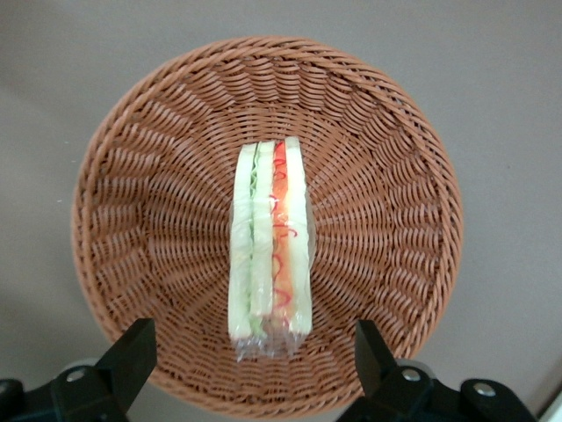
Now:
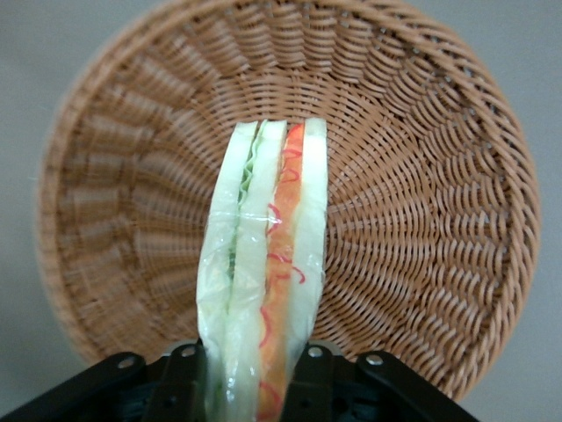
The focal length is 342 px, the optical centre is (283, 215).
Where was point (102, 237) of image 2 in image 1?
[123, 245]
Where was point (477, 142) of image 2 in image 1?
[411, 152]
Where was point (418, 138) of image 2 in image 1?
[371, 150]
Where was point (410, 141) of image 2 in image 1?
[365, 153]
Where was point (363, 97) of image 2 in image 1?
[326, 120]
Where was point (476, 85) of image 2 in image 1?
[406, 110]
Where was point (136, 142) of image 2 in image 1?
[147, 166]
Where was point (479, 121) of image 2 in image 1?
[410, 136]
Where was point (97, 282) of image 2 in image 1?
[121, 281]
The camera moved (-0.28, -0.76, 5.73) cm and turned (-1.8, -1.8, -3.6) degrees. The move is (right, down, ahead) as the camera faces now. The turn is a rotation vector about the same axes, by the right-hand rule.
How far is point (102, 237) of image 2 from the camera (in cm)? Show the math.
In image 1: (123, 245)
Lens distortion: small
Without the rotation = (123, 245) rotated by (1.8, 1.8, 3.6) degrees = (135, 224)
Parallax in x = 135 - 102 = 33 px
Pixels from centre = 135 - 283 = -148 px
Depth = (focal length * move right - pixels from centre * move ahead) / parallax = (342 * (-0.28) - (-148) * 5.73) / 33 = (-95.76 - (-848.04)) / 33 = 752.28 / 33 = 22.8 cm
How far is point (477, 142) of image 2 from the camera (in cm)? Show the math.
In image 1: (411, 152)
Lens distortion: small
Without the rotation = (411, 152) rotated by (1.8, 1.8, 3.6) degrees = (428, 149)
Parallax in x = 428 - 477 = -49 px
Pixels from centre = 428 - 283 = 145 px
Depth = (focal length * move right - pixels from centre * move ahead) / parallax = (342 * (-0.28) - 145 * 5.73) / (-49) = (-95.76 - 830.85) / (-49) = -926.61 / (-49) = 18.9 cm
